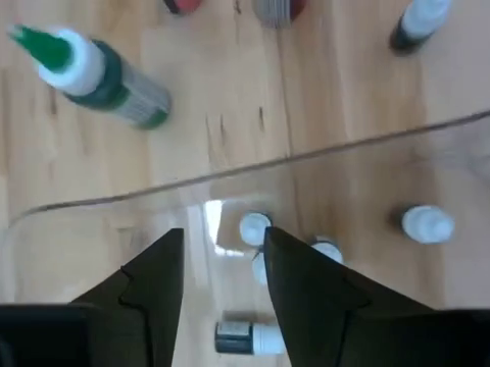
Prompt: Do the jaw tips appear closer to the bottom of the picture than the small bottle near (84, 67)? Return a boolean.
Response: true

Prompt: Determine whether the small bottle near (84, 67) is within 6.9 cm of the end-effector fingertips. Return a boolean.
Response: false

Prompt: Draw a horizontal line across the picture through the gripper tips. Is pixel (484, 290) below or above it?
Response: below

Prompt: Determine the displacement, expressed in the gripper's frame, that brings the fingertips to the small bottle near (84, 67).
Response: left: 6.1 cm / up: 5.5 cm / forward: 6.1 cm

